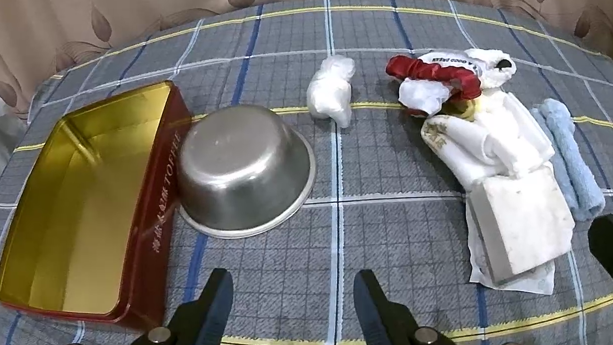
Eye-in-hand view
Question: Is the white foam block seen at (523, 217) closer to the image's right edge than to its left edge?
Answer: yes

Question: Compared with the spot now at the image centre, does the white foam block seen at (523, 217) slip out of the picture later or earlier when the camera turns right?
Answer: later

